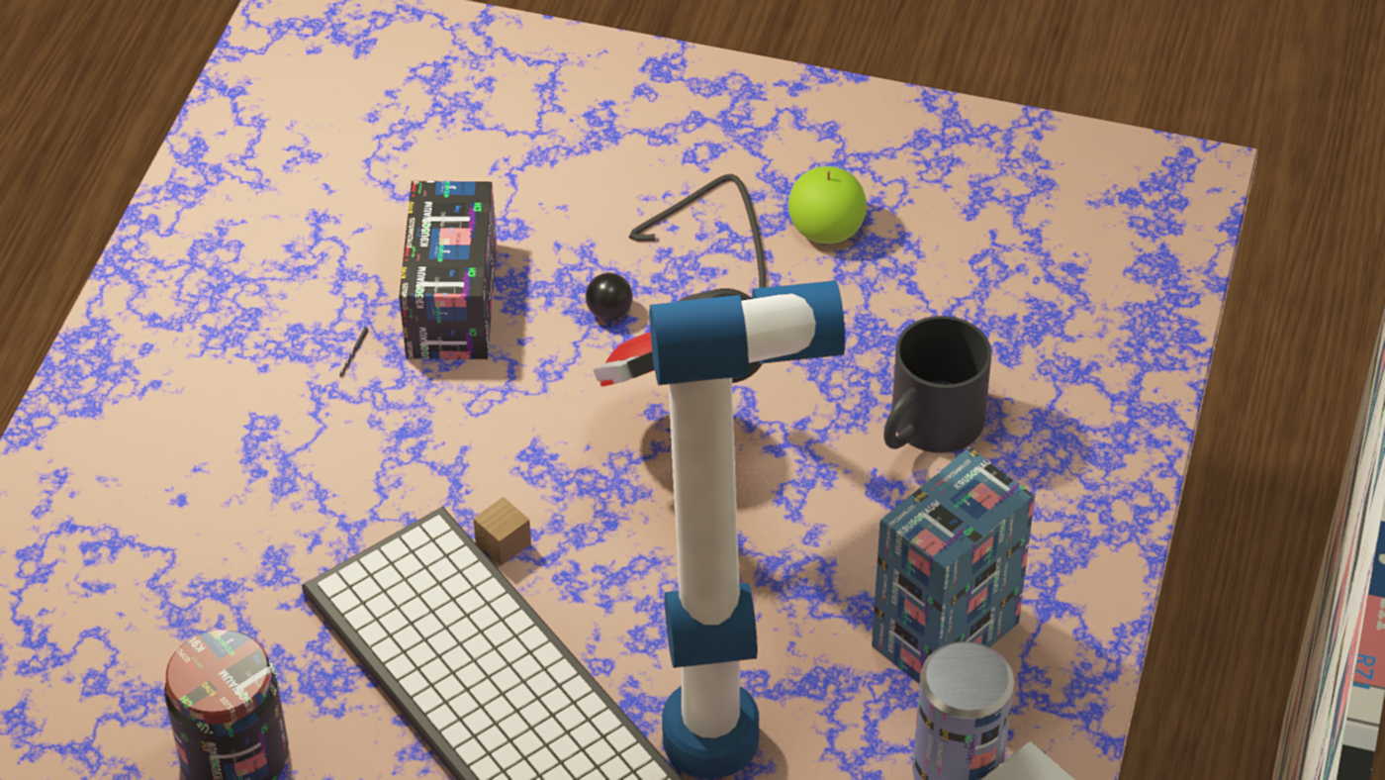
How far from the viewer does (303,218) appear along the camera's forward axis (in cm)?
265.9

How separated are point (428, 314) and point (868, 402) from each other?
36.2 cm

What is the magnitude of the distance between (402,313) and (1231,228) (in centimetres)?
70.9

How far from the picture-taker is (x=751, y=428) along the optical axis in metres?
2.505

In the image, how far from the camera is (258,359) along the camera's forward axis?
2.555m

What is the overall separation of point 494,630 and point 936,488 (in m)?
0.357

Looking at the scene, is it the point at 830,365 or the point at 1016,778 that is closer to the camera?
the point at 1016,778

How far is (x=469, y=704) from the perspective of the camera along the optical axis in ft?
7.580

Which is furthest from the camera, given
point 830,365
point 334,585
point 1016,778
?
point 830,365

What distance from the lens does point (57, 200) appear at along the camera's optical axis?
3.830 metres

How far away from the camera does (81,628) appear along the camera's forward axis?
7.803ft

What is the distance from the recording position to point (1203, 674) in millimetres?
3359

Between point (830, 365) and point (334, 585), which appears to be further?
point (830, 365)

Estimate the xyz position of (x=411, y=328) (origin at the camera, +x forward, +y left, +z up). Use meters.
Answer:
(2.525, 0.228, 0.050)

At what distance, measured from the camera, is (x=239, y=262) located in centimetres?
262.6

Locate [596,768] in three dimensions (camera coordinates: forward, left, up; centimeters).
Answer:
(227.6, 7.1, -27.7)

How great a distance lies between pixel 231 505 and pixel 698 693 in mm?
450

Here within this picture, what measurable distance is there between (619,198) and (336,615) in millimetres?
499

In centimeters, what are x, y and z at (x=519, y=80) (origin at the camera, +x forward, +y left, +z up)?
(276.8, 15.3, 27.5)

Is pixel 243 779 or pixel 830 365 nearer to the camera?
pixel 243 779

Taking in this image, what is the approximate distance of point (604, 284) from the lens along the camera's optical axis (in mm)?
2555

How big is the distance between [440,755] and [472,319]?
1.303 ft

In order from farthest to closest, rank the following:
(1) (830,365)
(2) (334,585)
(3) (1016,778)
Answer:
(1) (830,365), (2) (334,585), (3) (1016,778)
